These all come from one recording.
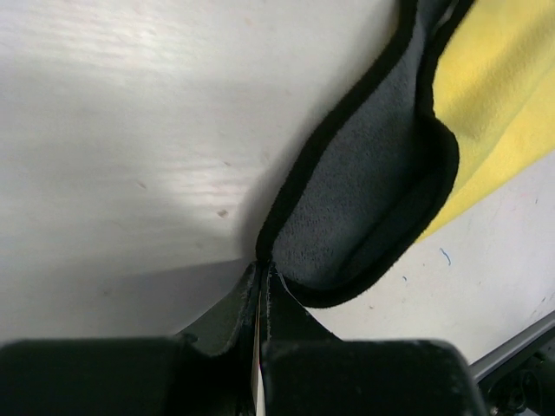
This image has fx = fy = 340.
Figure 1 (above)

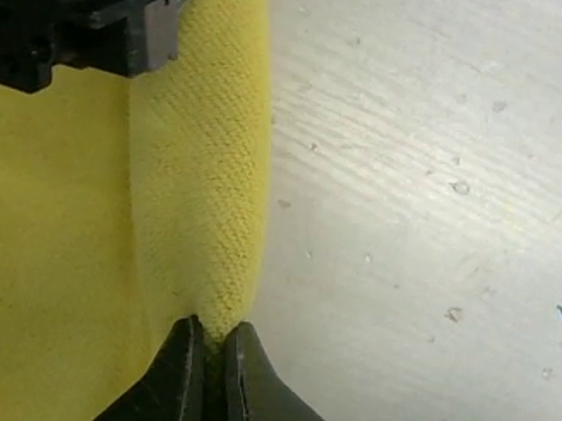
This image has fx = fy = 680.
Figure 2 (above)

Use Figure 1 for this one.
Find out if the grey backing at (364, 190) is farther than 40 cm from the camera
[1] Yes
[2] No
2

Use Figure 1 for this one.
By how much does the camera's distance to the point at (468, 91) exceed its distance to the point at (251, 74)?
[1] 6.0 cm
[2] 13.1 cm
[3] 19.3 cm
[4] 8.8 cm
1

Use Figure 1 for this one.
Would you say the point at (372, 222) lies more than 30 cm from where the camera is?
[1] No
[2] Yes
1

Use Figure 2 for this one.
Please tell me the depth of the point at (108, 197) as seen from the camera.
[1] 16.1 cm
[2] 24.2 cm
1

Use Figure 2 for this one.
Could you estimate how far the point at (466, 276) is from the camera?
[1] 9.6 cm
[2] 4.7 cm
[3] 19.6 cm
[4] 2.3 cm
3

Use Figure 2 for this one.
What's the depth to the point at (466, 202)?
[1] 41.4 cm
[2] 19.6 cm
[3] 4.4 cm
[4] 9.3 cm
2

